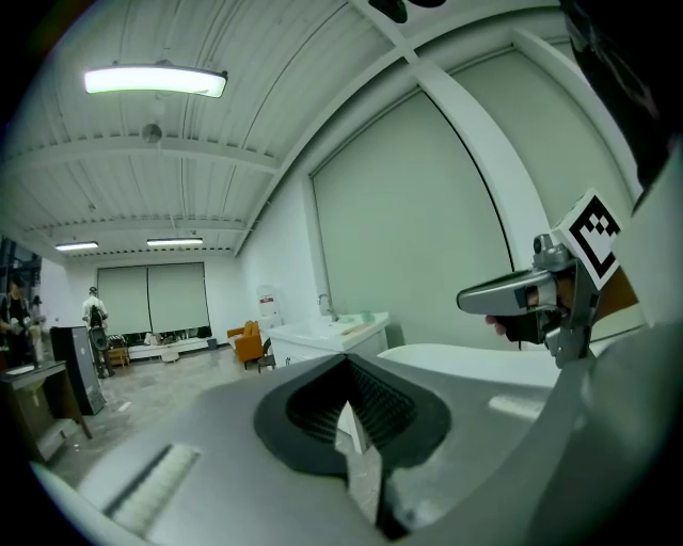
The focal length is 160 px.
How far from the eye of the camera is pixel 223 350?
3.116 meters

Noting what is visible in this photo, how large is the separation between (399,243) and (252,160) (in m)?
1.827

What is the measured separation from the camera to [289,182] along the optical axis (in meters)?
1.846

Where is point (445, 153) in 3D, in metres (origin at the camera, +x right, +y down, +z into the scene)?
(0.666, -0.789, 0.790)

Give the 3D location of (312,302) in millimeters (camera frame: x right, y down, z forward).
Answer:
(-317, 292, 1625)

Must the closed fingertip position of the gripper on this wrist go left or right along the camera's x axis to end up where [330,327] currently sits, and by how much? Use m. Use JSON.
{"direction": "left", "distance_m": 0.096}

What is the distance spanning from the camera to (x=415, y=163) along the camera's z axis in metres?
0.941

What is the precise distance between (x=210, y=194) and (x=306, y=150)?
163.3 centimetres

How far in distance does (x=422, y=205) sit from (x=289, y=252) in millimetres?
1509

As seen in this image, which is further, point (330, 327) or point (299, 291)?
point (299, 291)

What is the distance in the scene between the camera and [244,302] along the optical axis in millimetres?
3916

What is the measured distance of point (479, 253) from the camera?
74.1cm

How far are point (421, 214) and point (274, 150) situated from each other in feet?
6.054

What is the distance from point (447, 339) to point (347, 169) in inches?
64.26

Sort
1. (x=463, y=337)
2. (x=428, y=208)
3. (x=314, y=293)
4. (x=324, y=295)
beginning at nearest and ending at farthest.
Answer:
1. (x=463, y=337)
2. (x=428, y=208)
3. (x=324, y=295)
4. (x=314, y=293)

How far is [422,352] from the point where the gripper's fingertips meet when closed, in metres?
0.864

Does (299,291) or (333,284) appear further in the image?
(299,291)

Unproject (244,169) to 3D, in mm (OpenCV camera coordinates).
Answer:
(-1285, -1384, 1694)

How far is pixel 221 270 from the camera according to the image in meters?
3.665

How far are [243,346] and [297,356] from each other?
1785 mm

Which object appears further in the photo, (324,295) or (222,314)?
(222,314)

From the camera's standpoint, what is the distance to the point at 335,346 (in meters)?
0.720

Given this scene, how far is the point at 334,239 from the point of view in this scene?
154.8 cm

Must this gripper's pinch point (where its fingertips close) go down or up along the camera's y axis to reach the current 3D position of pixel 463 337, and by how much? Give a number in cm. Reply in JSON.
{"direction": "down", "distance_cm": 33.4}

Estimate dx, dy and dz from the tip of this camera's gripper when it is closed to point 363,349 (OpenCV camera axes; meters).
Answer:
(0.108, 0.372, 0.743)

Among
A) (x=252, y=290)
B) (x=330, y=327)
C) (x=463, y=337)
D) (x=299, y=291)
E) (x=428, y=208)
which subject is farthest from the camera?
(x=252, y=290)

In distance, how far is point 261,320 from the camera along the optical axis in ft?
6.665
